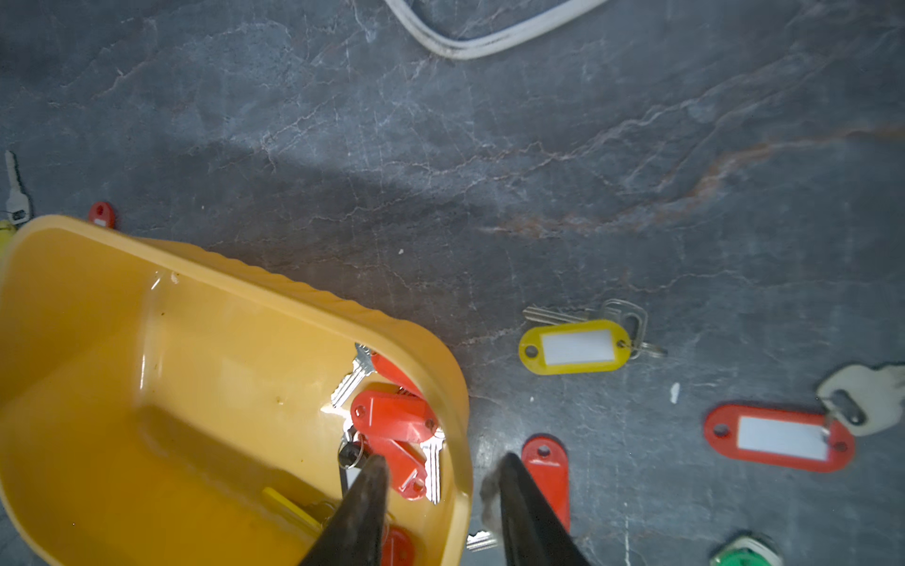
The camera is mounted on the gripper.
Query: If the aim is to nudge the red-tagged key at <388, 415> so it ends up further from the yellow-tagged key at <576, 346>, should the gripper contact the red-tagged key at <388, 415> on its right or left side from the camera's perspective?
Result: right
Query: With the photo rotated by two full turns, is the yellow-tagged key at <576, 346> to the left or right of the red-tagged key at <388, 415>?
Result: right
